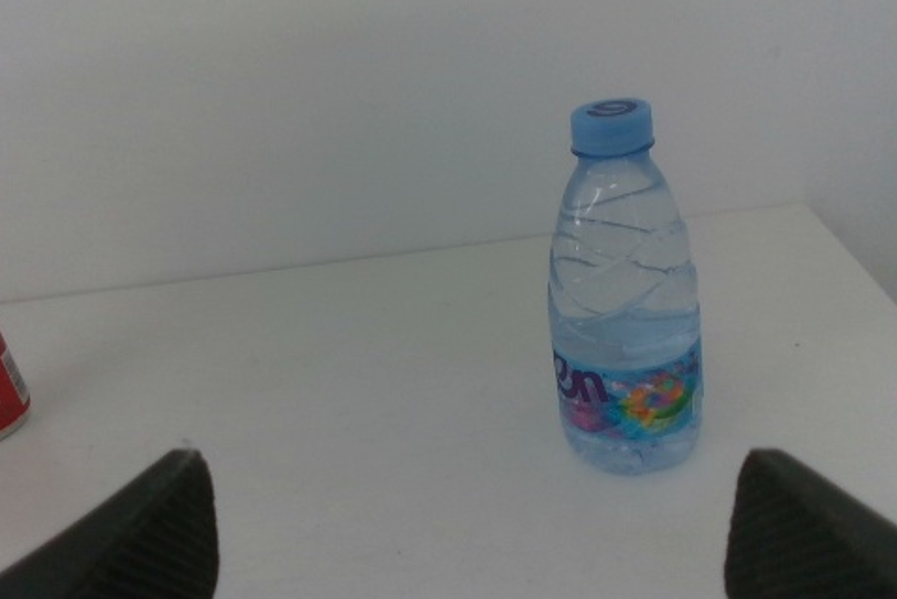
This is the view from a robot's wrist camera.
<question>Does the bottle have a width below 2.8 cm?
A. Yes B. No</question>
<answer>B</answer>
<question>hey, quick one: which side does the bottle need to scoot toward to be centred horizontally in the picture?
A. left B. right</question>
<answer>A</answer>
